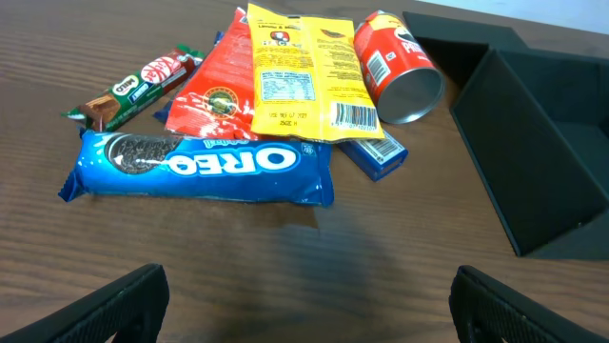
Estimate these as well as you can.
Once the picture is rotated 180 degrees, which would have the larger top-origin y pixel value, the Oreo pack at (129,165) or the yellow packet at (314,105)? Answer: The yellow packet
Putting the red packet at (212,108) and the yellow packet at (314,105) in a lunchbox without changing their sideways order in the image, on which side does the yellow packet at (314,105) end up: left or right? Answer: Right
Measuring each object's horizontal distance from the right edge of the image, which is farther, the red packet at (212,108) or the yellow packet at (314,105)? Answer: The red packet
